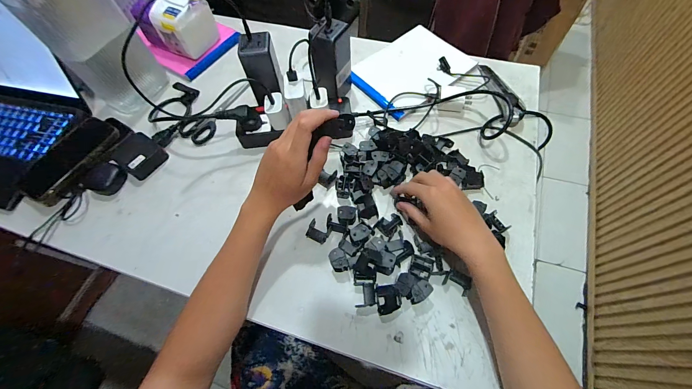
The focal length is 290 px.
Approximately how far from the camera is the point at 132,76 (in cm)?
55.3

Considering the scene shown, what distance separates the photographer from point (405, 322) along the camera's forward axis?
387 mm

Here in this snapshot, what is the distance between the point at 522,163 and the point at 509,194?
0.067 metres

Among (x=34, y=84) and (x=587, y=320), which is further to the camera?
(x=587, y=320)

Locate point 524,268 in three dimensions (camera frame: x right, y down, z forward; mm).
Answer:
(249, 103, 410)

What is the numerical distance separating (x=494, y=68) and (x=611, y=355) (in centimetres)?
105.7

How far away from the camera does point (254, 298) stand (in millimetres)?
409

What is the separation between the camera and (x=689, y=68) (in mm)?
1071

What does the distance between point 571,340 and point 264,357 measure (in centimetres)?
117.8

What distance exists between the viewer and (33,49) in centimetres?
57.1

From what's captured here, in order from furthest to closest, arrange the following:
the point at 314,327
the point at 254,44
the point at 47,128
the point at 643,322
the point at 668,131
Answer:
1. the point at 668,131
2. the point at 643,322
3. the point at 47,128
4. the point at 254,44
5. the point at 314,327

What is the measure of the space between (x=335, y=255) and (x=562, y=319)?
121.6 centimetres

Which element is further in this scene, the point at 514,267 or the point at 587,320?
the point at 587,320

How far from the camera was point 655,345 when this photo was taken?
85.4cm

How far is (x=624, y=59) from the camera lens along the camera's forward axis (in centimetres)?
149.4

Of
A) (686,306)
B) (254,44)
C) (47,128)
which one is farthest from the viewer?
(686,306)

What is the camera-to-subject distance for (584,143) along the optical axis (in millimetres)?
1513

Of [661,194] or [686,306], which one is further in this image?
[661,194]

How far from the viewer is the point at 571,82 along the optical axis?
70.27 inches

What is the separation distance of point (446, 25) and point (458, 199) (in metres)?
0.574

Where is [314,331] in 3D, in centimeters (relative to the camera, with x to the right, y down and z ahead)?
(-4.2, 18.0, 38.6)

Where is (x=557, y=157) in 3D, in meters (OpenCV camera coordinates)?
(1.089, -0.192, 1.513)

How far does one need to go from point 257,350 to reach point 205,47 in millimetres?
652
